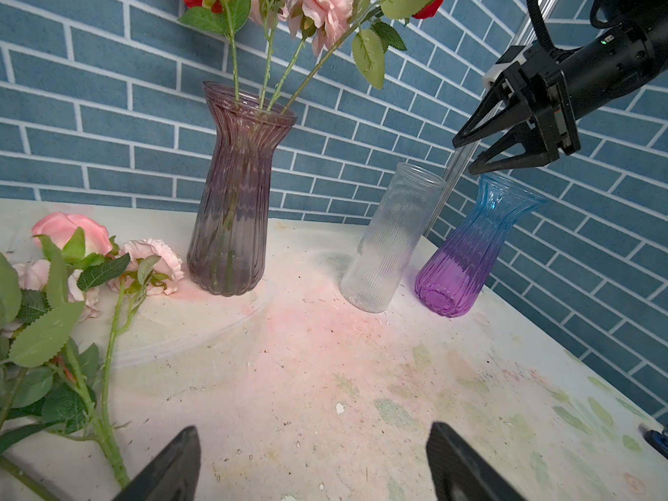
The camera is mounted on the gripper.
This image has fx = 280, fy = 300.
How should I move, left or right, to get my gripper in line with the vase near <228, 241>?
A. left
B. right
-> A.
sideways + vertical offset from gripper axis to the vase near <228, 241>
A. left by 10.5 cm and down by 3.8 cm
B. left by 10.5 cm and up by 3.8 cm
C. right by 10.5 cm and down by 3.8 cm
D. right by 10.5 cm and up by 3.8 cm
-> A.
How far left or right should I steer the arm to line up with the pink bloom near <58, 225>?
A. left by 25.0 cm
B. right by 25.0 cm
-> A.
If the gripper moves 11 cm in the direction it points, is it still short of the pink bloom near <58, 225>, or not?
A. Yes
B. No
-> A.
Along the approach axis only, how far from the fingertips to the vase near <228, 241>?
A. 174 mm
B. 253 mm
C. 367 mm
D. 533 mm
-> B.
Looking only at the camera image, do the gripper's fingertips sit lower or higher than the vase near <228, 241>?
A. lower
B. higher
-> A.
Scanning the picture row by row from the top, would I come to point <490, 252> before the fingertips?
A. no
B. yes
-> B.
